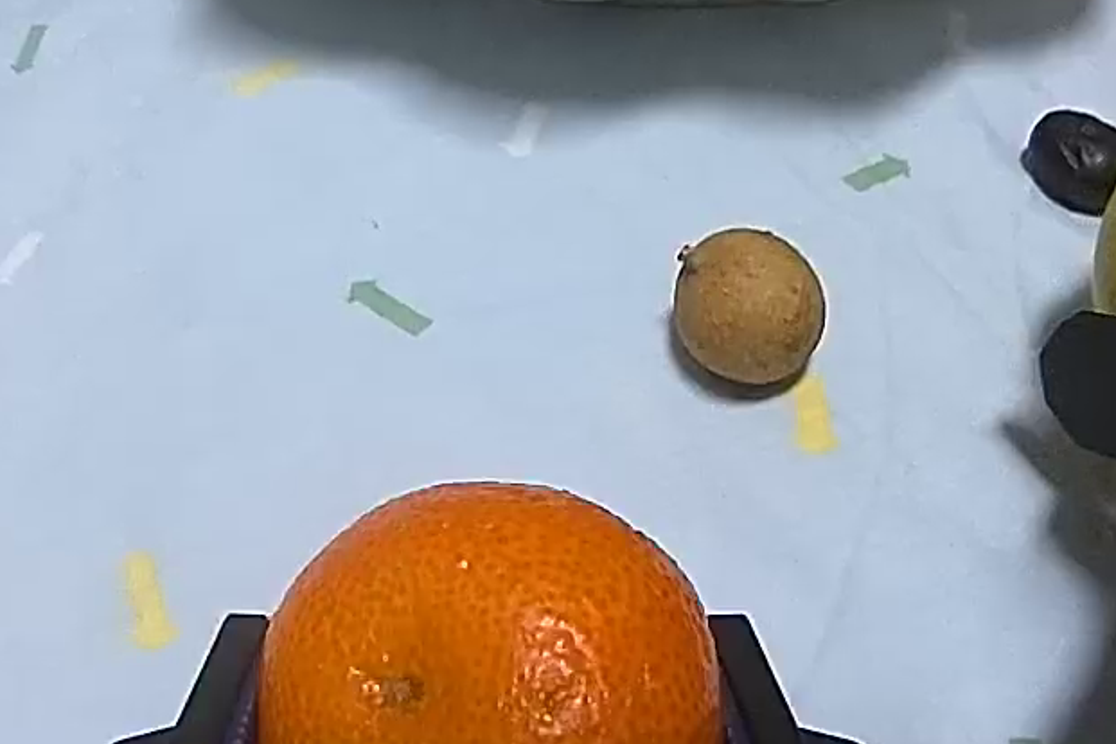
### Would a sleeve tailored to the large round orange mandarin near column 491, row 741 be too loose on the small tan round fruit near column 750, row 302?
Yes.

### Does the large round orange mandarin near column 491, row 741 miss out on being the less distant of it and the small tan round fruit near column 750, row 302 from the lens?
No.

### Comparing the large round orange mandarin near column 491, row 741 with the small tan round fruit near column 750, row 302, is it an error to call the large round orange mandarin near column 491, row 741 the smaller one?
Yes.

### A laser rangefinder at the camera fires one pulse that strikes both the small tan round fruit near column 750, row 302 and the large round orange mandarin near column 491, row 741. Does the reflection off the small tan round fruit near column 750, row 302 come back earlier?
No.

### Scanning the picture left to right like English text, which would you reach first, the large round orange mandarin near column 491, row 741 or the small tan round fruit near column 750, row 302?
The large round orange mandarin.

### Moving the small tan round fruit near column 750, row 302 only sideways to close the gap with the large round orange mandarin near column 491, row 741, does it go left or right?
Left.

